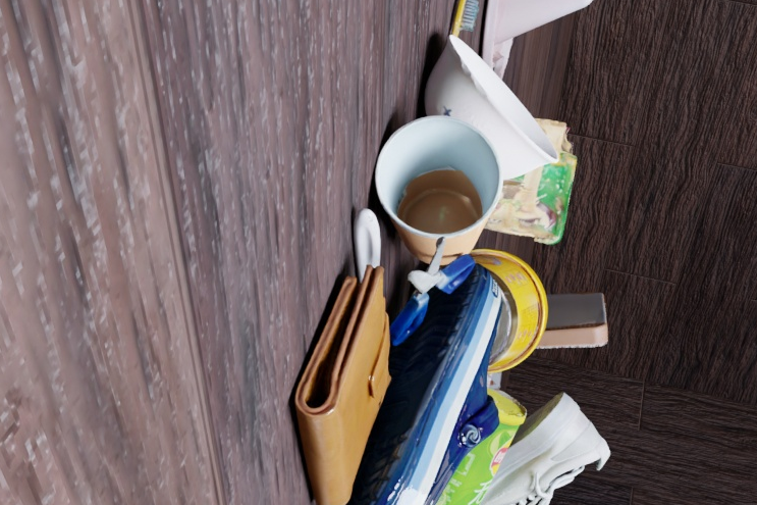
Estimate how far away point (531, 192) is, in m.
0.862
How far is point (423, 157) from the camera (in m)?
0.589
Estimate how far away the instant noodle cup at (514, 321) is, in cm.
84.5
